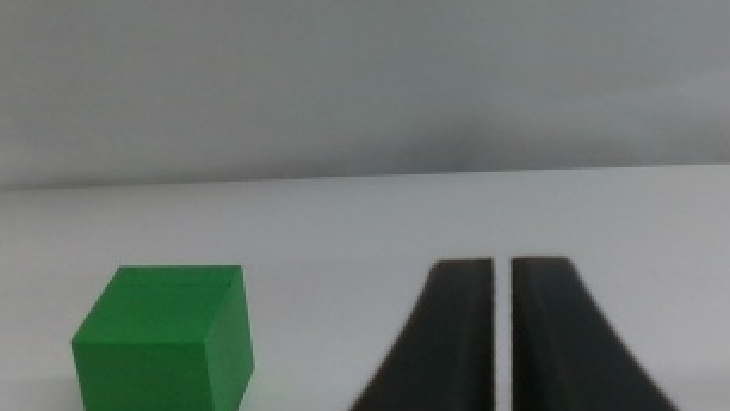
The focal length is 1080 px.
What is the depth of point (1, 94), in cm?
59.3
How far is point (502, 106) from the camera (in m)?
0.616
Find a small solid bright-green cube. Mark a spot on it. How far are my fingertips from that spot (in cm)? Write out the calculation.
Where the fingertips would meet: at (520, 344), depth ~ 11.9 cm
Small solid bright-green cube: at (165, 335), depth ~ 39.2 cm
Ahead = object depth - fingertip depth = 39.2 - 11.9 = 27.3 cm
Right of the fingertips ~ -11.2 cm
Down from the fingertips ~ 7.0 cm
Total distance = sqrt(ahead**2 + right**2 + down**2) = sqrt(27.3**2 + (-11.2)**2 + 7.0**2) = 30.3 cm
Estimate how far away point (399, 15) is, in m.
0.592
